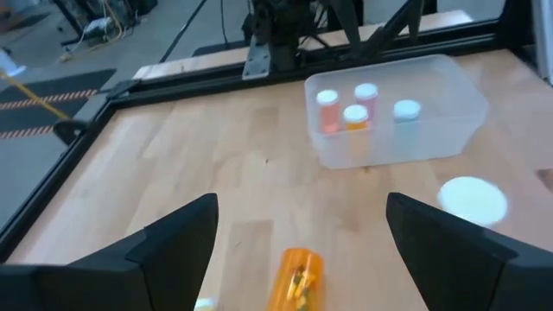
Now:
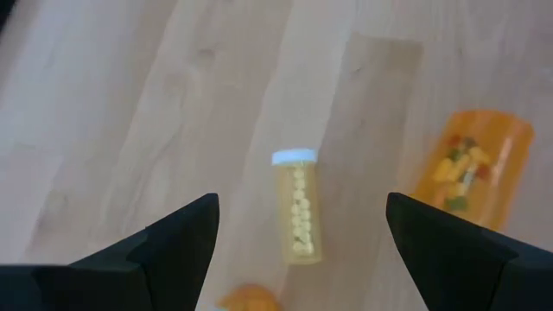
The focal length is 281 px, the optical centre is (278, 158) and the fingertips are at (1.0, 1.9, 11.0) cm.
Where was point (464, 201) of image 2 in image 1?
[306, 308]
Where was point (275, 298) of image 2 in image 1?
out of view
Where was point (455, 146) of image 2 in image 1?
[296, 273]
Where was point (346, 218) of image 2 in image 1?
out of view
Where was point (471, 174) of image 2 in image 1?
[307, 288]
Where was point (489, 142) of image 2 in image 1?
[314, 267]
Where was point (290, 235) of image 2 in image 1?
out of view
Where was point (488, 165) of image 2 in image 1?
[312, 280]
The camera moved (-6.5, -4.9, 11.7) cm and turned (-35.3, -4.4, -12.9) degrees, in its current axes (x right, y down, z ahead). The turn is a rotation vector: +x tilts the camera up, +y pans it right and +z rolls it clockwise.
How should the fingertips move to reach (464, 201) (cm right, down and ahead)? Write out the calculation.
Same point in image 1: (306, 308)
Lens distortion: small
Without the rotation = (306, 308) rotated by (35.3, 4.4, 12.9) degrees = (312, 129)
Shift in x = 312 - 464 = -152 px
Pixels from centre = 312 - 278 = 34 px
Depth = (focal length × move right - pixels from centre × move ahead) / shift = (281 × (-6.5) - 34 × 11.7) / (-152) = (-1826.5 - 397.8) / (-152) = -2224.3 / (-152) = 14.6 cm
Right of the camera = (x - centre x) × depth / focal length = (464 - 278) × 14.6 / 281 = 9.7 cm
Down from the camera = (y - centre y) × depth / focal length = (201 - 158) × 14.6 / 281 = 2.2 cm
Offset = (right, down, depth) - fingertips = (9.7, 2.2, 14.6) - (1.0, 1.9, 11.0) = (8.7, 0.3, 3.6) cm
Would closing now pinch that exact spot? no
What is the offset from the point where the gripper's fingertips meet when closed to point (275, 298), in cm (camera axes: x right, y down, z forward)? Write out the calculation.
Same point in image 1: out of view, so can't triangulate
Depth by eye ≈ 16.5 cm
Right of the camera = (x - centre x) × depth / focal length = (275 - 278) × 16.5 / 281 = -0.2 cm
Down from the camera = (y - centre y) × depth / focal length = (298 - 158) × 16.5 / 281 = 8.2 cm
Offset = (right, down, depth) - fingertips = (-0.2, 8.2, 16.5) - (1.0, 1.9, 11.0) = (-1.2, 6.3, 5.5) cm
Would closing now pinch that exact spot? no
